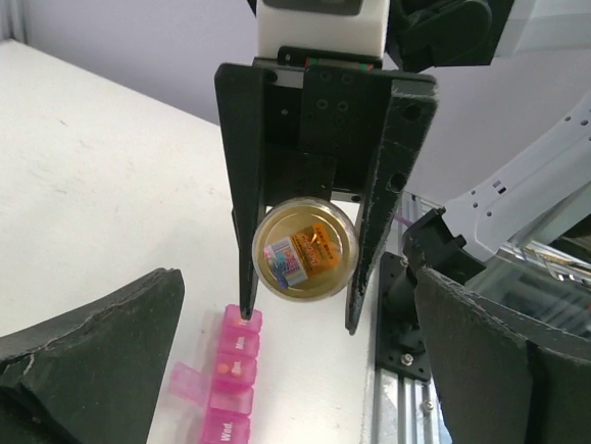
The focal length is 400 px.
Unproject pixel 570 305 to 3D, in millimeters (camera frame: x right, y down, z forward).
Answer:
(505, 154, 723)

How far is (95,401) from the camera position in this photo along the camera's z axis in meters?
0.09

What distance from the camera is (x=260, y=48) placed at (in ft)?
0.63

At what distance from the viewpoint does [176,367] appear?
33.5cm

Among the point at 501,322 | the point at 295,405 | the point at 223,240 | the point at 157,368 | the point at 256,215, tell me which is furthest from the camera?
the point at 223,240

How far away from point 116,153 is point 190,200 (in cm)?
13.0

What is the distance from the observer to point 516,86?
0.63 m

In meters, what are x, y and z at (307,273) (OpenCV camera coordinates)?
(0.005, 0.020, 0.155)

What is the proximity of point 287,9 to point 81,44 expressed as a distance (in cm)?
70.1

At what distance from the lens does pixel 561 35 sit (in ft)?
0.89

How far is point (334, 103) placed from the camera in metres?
0.19

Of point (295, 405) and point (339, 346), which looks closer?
point (295, 405)

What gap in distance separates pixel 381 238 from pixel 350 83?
75 mm

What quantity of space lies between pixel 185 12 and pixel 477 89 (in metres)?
0.49

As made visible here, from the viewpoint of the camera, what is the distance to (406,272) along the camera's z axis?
1.616 feet

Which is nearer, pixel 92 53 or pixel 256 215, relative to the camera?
pixel 256 215

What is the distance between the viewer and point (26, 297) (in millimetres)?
374

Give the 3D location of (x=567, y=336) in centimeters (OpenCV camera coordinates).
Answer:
(5.9, 2.5, 8.5)

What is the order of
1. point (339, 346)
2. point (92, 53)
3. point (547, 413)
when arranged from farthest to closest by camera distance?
point (92, 53)
point (339, 346)
point (547, 413)

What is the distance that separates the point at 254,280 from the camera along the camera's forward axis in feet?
0.68

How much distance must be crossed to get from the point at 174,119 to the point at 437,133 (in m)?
0.45

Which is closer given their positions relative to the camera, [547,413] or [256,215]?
[547,413]

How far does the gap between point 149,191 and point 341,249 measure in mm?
439
